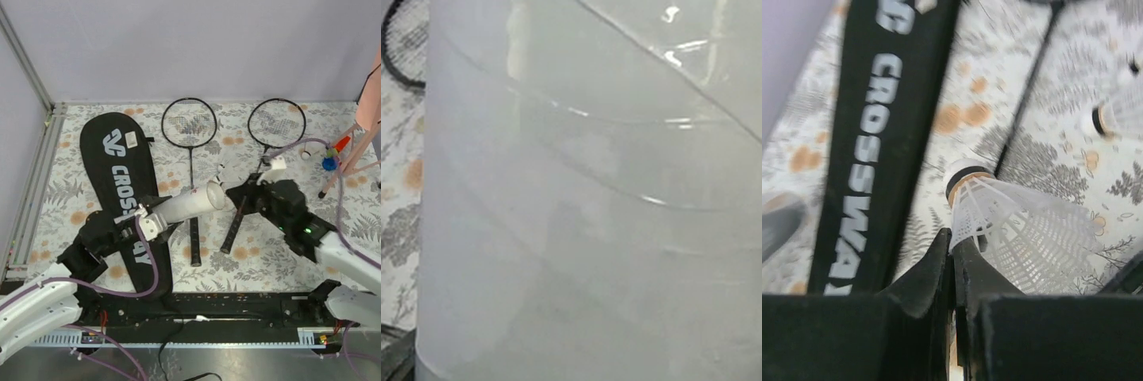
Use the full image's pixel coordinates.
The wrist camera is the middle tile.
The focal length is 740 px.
(1) Is the long white tube located at (627, 174) nearer than 10 cm to the camera or not? (yes/no)
Solution: yes
(2) How far is point (639, 132) from me, looking through this camera, in cm?
Solution: 7.2 cm
(3) So how far away from us is point (728, 35) in this picture, in cm?
Solution: 7.2 cm
(4) Give the depth of point (618, 59) relative to the camera. Report lengths in cm.
Solution: 7.1 cm
